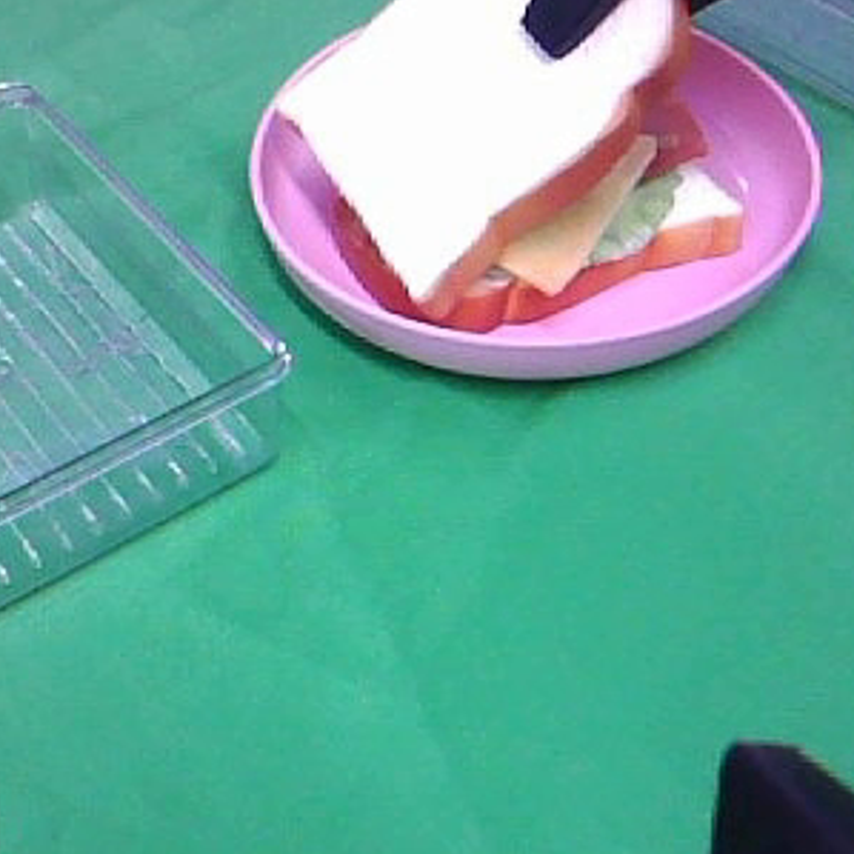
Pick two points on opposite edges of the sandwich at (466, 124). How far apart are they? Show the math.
Actual size: about 12.8 cm
Opposite edges: (329, 173), (687, 46)
Size in the image = sqrt((687 - 329)^2 + (173 - 46)^2) = 380 px
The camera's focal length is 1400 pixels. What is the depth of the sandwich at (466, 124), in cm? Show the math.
Distance = focal length * actual size / size in the image = 1400 * 12.8 / 380 = 47.2 cm
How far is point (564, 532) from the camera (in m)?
0.448
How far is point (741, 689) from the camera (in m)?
0.410
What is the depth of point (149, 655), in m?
0.424
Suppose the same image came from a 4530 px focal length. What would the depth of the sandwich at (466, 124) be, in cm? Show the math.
Distance = focal length * actual size / size in the image = 4530 * 12.8 / 380 = 152.6 cm
